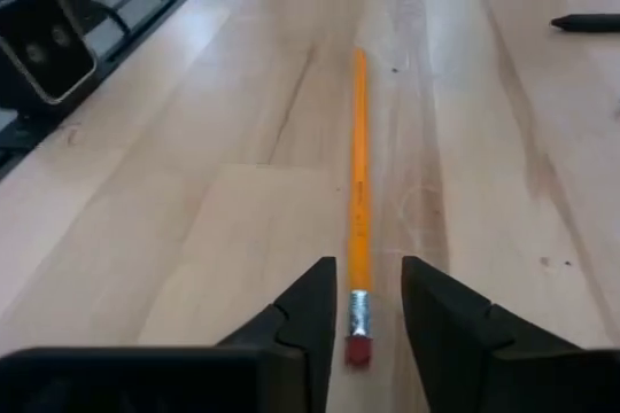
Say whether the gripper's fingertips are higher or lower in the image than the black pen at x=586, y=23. lower
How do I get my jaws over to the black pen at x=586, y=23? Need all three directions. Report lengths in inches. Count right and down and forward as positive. [+6.0, -3.3, +6.6]
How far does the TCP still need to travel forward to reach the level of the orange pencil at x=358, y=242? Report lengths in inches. 0.9
